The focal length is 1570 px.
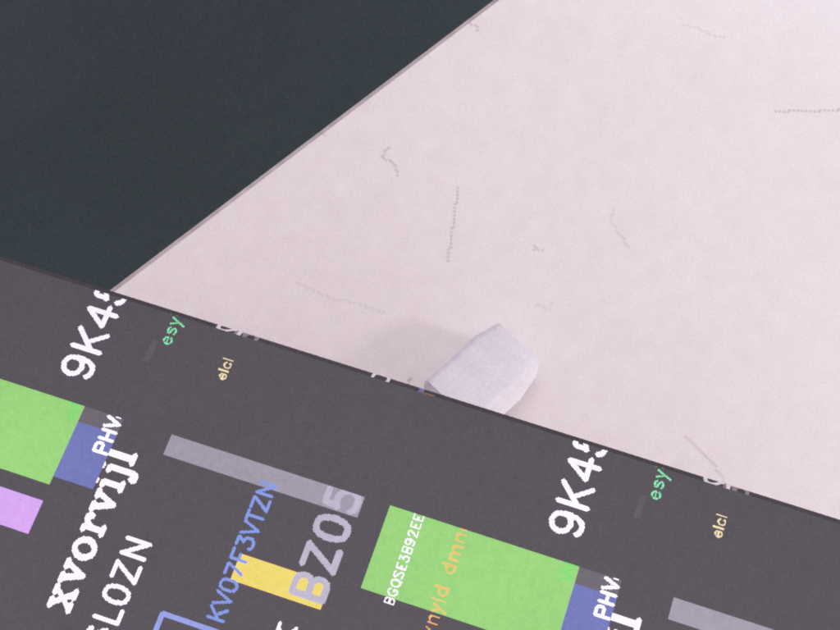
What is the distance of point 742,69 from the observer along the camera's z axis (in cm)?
39.5

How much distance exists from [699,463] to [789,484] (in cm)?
2.0

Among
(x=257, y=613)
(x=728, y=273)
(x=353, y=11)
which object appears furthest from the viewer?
(x=353, y=11)

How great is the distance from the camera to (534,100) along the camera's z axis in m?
0.390

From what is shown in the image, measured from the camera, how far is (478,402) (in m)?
0.342

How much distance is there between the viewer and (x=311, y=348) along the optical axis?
1.189 ft

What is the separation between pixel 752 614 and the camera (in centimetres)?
17.1

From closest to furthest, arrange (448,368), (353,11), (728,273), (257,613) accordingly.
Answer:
1. (257,613)
2. (448,368)
3. (728,273)
4. (353,11)

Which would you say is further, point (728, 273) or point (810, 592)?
point (728, 273)

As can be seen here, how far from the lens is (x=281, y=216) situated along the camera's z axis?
1.235 ft

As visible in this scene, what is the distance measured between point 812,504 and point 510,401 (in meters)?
0.070

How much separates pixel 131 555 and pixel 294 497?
0.019 meters

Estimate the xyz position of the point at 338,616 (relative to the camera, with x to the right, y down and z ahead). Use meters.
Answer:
(-0.009, 0.033, 0.170)

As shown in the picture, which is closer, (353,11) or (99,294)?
(99,294)

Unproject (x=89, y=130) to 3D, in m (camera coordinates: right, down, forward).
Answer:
(-0.153, -0.085, 0.729)

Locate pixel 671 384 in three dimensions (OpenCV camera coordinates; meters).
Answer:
(0.057, 0.016, 0.359)

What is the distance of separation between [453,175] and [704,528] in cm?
21.6

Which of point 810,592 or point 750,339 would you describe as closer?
point 810,592

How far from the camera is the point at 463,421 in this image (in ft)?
0.590

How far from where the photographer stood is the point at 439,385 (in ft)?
1.128

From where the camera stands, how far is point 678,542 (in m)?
0.174

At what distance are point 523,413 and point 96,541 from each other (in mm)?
192
